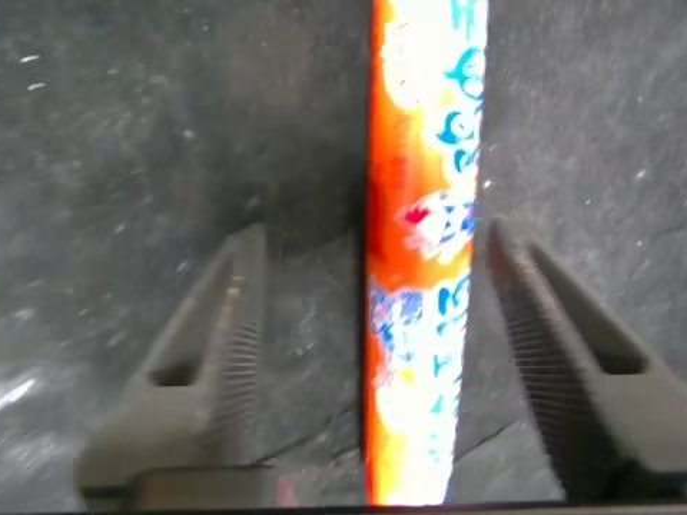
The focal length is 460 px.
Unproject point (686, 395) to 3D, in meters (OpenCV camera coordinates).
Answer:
(0.051, 0.020, 0.068)

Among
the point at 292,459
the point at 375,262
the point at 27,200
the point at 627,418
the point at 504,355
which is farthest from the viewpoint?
the point at 504,355

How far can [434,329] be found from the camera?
0.114m

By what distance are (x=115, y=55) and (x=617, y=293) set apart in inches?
7.74

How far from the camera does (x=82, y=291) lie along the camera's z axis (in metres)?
0.099

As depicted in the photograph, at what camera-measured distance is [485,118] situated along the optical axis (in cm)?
13.6

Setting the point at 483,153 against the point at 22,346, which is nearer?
the point at 22,346

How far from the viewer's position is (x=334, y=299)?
0.423ft

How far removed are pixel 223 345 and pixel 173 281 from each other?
35 millimetres

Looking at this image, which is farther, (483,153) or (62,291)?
(483,153)

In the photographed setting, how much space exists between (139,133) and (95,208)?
18 millimetres

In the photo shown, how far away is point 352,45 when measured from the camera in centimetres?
11.2

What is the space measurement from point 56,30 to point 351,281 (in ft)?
0.286

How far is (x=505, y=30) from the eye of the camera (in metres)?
0.132

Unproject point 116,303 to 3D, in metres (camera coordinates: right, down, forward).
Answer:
(-0.051, 0.010, 0.103)

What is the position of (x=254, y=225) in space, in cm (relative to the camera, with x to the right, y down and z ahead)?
(-2.2, -0.8, 11.2)

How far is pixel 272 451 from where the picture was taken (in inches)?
5.16

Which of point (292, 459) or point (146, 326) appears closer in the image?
point (146, 326)

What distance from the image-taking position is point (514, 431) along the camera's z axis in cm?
18.4

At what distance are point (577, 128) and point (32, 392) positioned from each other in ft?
0.568

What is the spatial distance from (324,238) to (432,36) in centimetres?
5.4

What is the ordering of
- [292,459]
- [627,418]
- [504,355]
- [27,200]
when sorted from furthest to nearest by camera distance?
[504,355] > [292,459] > [27,200] > [627,418]

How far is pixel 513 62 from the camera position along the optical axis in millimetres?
136
